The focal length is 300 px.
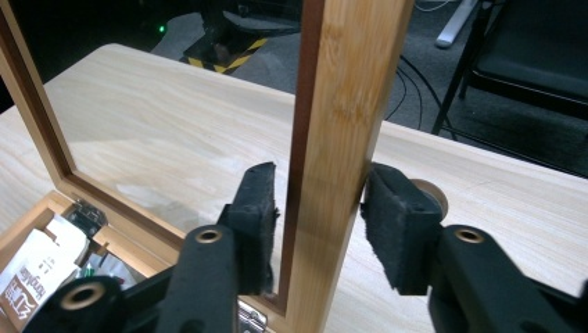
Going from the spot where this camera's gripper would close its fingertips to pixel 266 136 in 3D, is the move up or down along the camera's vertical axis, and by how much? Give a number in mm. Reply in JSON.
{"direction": "up", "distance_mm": 40}

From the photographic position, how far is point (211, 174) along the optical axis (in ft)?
1.051

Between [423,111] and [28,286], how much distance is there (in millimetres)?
1260

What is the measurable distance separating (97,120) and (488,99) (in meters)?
1.329

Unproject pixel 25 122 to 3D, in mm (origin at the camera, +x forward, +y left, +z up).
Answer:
(197, 176, 29)

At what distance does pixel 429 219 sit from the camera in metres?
0.072

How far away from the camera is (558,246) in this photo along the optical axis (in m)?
0.240

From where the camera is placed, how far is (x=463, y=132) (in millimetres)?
1123

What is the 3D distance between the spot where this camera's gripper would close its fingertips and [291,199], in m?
0.021

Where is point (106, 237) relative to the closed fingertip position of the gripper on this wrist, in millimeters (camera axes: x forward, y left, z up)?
(90, 136, -42)

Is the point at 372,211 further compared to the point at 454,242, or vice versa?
the point at 372,211

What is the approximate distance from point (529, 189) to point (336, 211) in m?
0.271

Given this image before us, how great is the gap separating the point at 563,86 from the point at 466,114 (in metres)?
0.542

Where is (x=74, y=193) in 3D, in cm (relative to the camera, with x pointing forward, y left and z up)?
(22.1, 16.2, -2.0)

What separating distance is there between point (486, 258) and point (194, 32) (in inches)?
67.61

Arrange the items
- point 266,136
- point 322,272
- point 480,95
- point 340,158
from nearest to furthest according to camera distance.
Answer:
point 340,158 → point 322,272 → point 266,136 → point 480,95

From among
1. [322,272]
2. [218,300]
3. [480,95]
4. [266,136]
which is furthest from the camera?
[480,95]

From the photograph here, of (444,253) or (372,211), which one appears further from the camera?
(372,211)

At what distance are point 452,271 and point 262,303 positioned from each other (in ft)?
0.383

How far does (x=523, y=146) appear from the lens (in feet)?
3.476

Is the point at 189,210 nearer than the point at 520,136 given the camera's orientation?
Yes

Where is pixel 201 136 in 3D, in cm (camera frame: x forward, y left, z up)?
(35.4, 10.8, 3.5)

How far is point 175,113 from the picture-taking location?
0.386 meters

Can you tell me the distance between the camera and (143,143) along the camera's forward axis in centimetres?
35.9

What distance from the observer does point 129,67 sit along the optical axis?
0.463 meters

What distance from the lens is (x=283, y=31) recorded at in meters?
1.607

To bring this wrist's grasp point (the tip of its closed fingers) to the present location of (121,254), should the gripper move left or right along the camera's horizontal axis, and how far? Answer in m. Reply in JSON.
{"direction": "left", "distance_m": 0.120}
